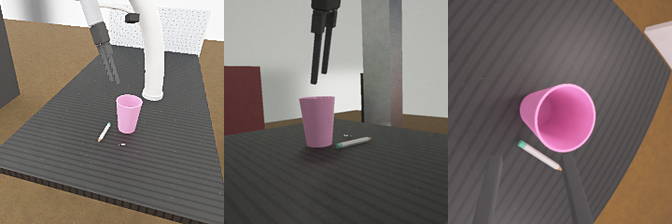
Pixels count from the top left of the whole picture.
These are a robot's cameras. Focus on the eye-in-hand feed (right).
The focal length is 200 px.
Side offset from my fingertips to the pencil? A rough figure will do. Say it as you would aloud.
Right: fifteen millimetres
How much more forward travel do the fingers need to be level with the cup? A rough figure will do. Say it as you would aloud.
One hundred forty millimetres
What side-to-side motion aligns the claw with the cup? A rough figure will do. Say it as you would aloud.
Right: forty-seven millimetres
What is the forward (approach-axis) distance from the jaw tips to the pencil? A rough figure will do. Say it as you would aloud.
One hundred thirty-five millimetres
